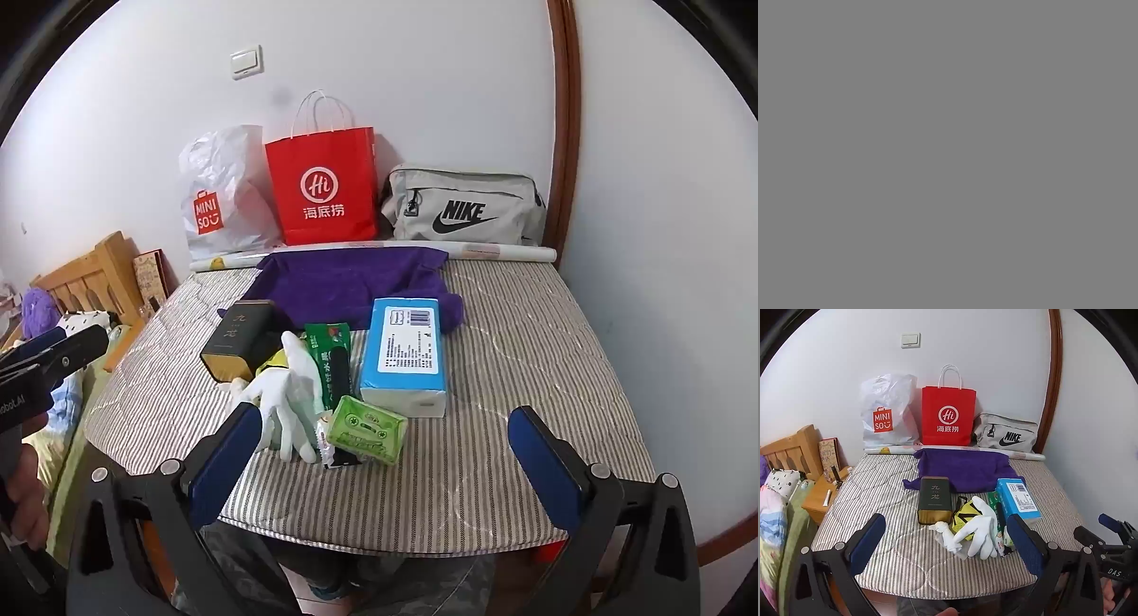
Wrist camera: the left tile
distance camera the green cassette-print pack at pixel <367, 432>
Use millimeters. about 271 millimeters
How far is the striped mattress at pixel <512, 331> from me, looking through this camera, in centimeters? about 42.6 centimeters
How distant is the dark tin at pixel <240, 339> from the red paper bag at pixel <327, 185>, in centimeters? about 40.2 centimeters
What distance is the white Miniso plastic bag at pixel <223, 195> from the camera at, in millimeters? about 535 millimeters
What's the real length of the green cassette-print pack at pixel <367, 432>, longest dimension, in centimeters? about 7.5 centimeters
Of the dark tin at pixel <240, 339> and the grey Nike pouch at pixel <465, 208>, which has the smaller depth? the dark tin
